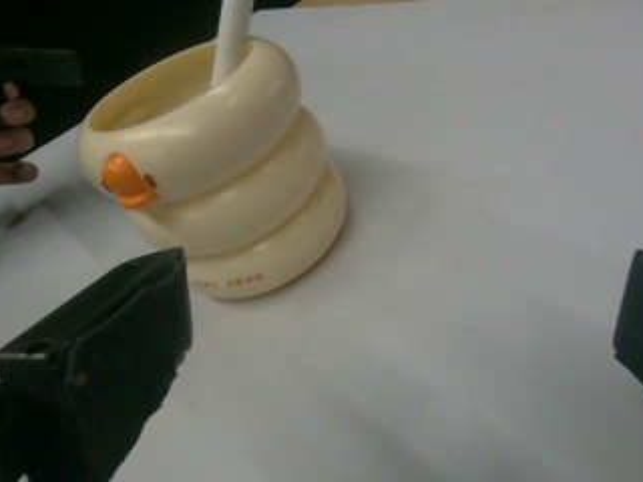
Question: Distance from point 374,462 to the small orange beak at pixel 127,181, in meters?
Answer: approximately 0.132 meters

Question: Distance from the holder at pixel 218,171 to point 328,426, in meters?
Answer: approximately 0.104 meters

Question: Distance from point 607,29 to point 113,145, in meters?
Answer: approximately 0.318 meters

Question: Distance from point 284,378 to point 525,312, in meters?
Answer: approximately 0.101 meters

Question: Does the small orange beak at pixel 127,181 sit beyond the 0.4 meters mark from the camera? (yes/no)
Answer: no

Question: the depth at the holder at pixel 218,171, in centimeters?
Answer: approximately 16.8 centimeters

